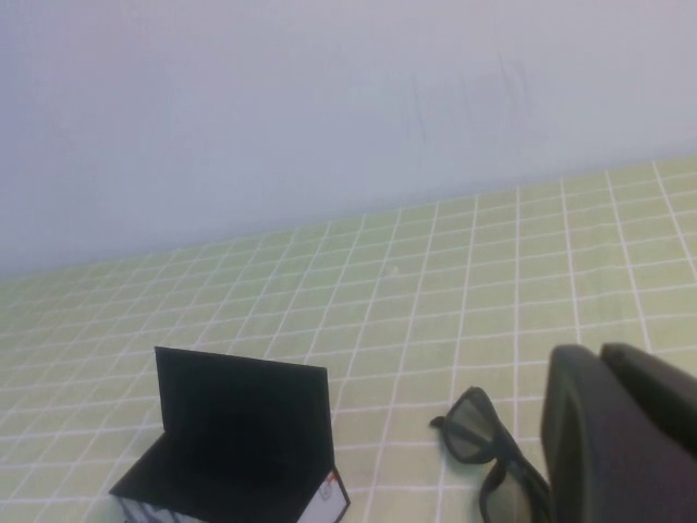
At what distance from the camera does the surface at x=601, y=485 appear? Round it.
roughly 7 centimeters

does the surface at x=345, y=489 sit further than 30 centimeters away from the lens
yes

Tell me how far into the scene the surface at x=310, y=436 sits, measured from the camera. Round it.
roughly 44 centimeters

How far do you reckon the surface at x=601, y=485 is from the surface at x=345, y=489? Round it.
roughly 40 centimeters

